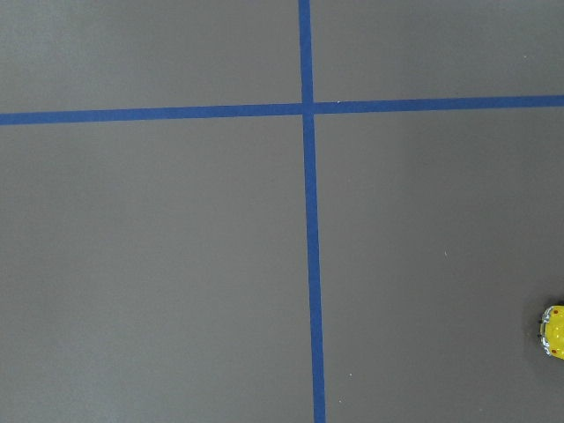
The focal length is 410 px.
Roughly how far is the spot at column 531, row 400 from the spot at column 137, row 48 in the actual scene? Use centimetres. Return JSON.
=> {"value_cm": 46.6}
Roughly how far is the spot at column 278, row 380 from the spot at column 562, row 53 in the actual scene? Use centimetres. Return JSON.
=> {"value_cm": 38.1}
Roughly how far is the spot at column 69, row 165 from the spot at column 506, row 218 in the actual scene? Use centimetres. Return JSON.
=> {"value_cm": 38.6}
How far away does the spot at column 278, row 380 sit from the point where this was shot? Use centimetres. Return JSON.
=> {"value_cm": 36.0}
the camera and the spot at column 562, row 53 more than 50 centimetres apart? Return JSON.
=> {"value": false}
